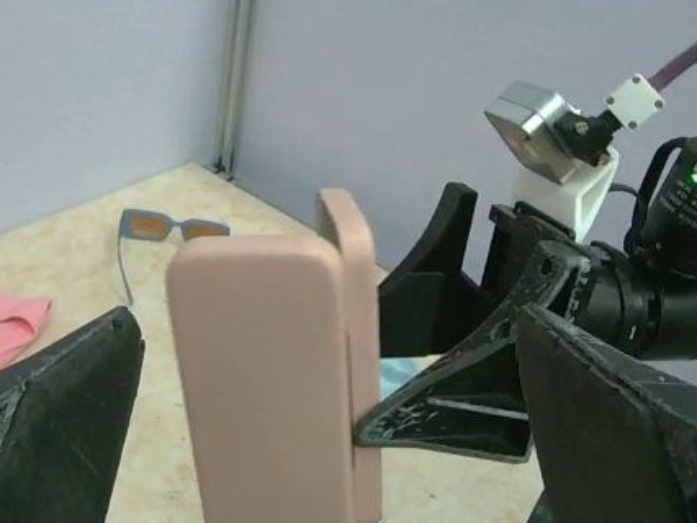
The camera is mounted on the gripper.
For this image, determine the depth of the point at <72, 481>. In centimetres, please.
Roughly 11 cm
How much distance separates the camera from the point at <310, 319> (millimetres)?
Roughly 247 mm
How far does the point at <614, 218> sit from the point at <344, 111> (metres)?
Roughly 0.40 m
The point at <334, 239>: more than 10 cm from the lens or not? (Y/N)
Y
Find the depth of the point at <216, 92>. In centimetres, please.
Roughly 103 cm
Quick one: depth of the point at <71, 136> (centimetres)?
Roughly 83 cm
